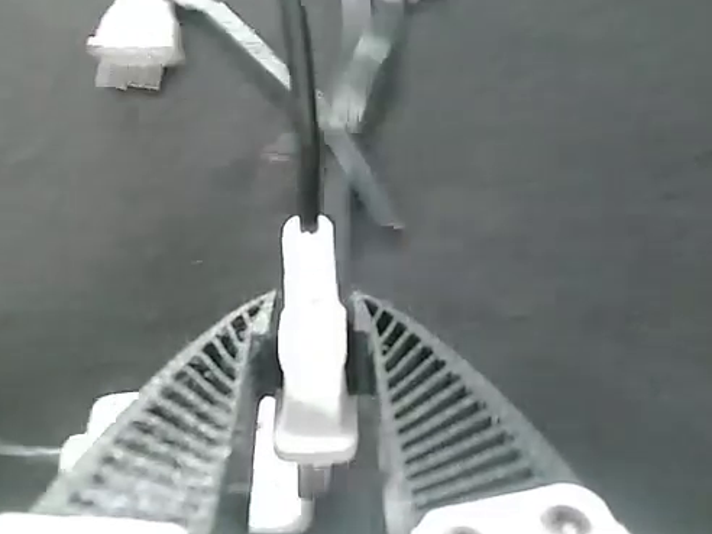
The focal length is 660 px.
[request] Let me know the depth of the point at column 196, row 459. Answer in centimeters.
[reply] 9.0cm
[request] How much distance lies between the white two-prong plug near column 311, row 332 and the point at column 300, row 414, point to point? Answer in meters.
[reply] 0.015m
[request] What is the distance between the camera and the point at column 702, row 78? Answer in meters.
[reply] 0.206m
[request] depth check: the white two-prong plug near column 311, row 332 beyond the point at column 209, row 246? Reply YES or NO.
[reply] NO
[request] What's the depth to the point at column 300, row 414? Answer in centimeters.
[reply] 12.2cm
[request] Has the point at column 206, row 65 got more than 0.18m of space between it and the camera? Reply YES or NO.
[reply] YES
